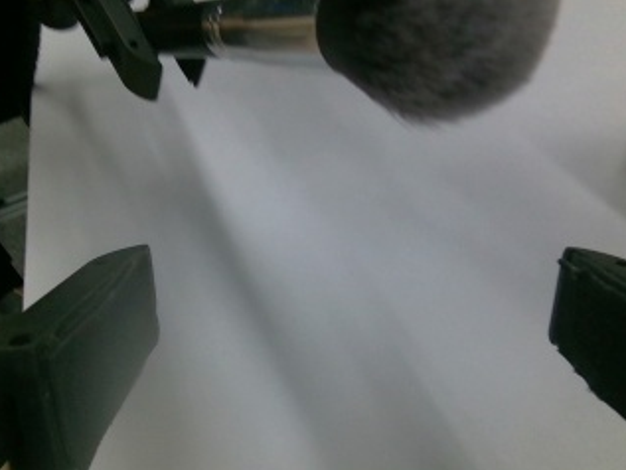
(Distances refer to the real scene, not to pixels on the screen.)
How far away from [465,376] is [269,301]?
88 mm

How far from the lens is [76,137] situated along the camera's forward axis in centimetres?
29.6

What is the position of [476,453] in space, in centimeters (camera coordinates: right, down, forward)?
(5.7, 7.6, 14.8)

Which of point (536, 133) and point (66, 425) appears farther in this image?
point (536, 133)

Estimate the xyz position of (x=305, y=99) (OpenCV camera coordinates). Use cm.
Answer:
(-0.5, -9.0, 28.6)

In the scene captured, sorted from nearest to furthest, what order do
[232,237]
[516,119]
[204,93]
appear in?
[232,237] < [516,119] < [204,93]

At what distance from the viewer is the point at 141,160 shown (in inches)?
10.63

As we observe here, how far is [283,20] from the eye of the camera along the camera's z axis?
9.4 centimetres

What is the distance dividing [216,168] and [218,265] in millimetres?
71

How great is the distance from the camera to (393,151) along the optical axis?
0.24 meters

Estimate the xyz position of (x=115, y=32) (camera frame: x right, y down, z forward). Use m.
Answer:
(-0.068, -0.070, 0.148)

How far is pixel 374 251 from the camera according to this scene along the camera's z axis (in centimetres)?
20.5

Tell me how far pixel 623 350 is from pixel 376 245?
135mm

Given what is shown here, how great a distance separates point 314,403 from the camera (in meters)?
0.17

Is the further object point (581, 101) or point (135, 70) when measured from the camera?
point (581, 101)

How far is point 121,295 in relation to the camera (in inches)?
3.01

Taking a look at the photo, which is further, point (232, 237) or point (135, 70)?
point (232, 237)

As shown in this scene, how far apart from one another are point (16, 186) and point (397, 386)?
1.36 m

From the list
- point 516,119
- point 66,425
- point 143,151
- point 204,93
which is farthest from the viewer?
point 204,93

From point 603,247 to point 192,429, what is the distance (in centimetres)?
19.0

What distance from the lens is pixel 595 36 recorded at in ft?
0.94

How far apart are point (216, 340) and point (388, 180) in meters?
0.12

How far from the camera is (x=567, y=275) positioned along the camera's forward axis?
0.09 metres
